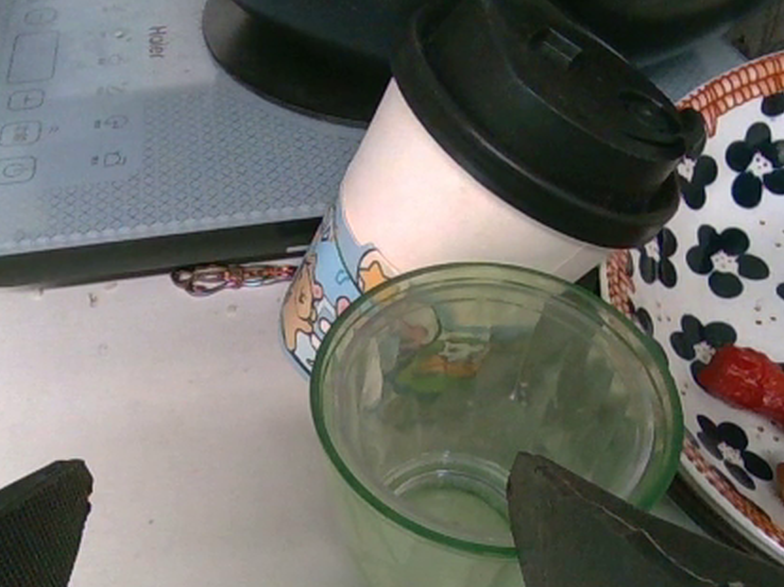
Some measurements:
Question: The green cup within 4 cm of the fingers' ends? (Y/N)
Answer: N

